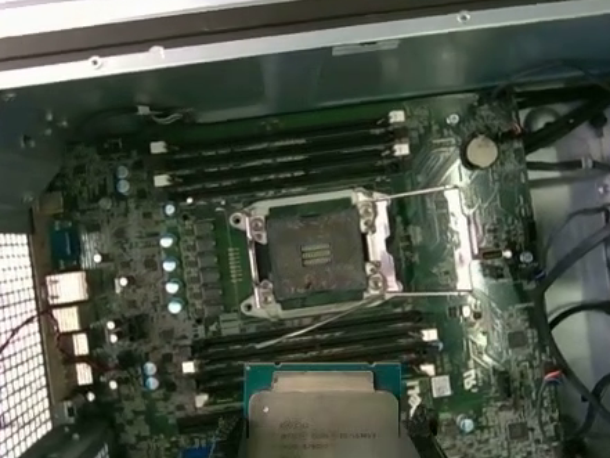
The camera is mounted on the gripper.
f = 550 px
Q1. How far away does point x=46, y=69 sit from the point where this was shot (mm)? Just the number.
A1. 197

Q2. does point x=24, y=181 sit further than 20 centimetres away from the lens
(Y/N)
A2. Y

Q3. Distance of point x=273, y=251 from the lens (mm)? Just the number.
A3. 348

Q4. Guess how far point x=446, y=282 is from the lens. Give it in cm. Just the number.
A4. 35.6

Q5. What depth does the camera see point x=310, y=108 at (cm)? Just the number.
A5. 34.7

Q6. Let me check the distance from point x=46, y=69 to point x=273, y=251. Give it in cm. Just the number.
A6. 18.3

